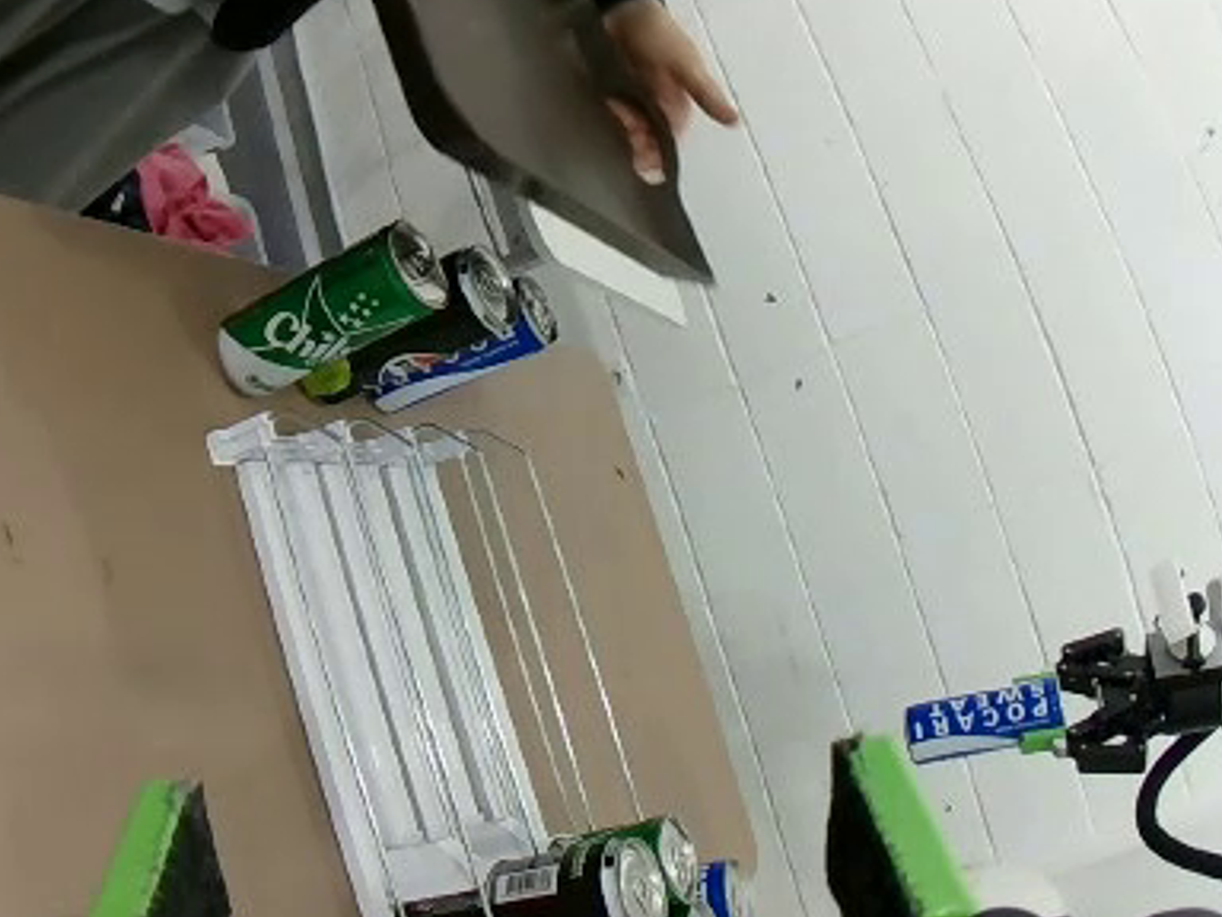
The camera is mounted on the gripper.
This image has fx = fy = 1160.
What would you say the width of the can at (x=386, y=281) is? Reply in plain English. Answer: The can at (x=386, y=281): about 0.049 m.
